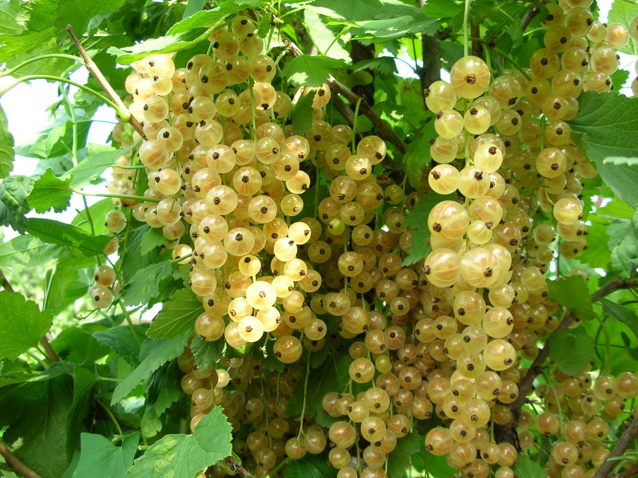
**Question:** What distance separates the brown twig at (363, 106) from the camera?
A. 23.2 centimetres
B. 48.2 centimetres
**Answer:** A. 23.2 centimetres

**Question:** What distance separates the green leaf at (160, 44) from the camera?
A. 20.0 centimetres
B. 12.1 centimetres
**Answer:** A. 20.0 centimetres

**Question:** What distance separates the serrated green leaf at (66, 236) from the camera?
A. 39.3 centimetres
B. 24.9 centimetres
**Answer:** B. 24.9 centimetres

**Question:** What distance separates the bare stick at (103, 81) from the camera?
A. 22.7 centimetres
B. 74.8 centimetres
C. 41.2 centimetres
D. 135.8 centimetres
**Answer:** A. 22.7 centimetres

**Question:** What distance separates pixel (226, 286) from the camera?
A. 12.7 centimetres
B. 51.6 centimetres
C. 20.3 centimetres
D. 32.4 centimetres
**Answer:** C. 20.3 centimetres

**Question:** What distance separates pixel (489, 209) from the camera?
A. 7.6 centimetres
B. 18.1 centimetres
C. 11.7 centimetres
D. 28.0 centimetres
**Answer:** B. 18.1 centimetres

